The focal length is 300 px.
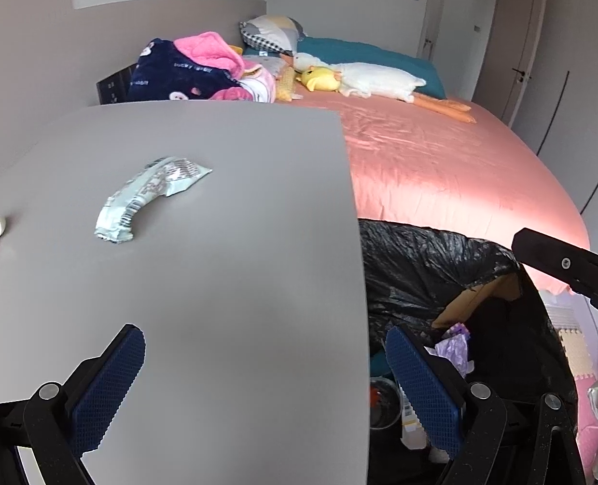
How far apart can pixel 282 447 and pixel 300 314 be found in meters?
0.088

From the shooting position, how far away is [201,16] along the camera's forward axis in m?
0.879

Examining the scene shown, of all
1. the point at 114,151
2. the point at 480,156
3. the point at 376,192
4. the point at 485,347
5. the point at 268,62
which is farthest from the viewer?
the point at 268,62

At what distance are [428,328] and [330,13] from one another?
112.87 inches

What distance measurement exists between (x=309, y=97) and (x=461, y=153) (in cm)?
73.1

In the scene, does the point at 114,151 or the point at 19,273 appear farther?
the point at 114,151

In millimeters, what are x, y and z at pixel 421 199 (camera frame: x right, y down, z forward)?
(397, -138, 898)

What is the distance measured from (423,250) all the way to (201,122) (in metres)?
0.366

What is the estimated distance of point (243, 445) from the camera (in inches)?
5.10

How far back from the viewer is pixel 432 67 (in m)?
1.718

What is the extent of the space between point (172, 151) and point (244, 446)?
314 millimetres

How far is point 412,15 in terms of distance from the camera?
2142 millimetres

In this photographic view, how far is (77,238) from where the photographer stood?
0.686 ft

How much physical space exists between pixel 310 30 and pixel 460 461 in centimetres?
307.6

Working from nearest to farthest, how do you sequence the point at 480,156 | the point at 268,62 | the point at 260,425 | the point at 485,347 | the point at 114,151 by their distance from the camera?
the point at 260,425 → the point at 114,151 → the point at 485,347 → the point at 480,156 → the point at 268,62

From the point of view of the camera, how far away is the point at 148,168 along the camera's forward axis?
9.19 inches

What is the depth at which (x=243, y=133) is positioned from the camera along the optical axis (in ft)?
1.193

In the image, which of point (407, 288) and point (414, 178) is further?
point (414, 178)

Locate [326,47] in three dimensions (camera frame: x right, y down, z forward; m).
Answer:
(0.206, -1.235, 1.595)

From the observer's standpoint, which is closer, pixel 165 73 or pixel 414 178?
pixel 165 73

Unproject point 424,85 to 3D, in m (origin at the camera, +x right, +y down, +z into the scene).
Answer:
(0.802, -0.969, 1.545)

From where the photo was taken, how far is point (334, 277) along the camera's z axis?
0.719ft

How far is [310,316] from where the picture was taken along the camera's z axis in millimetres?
193
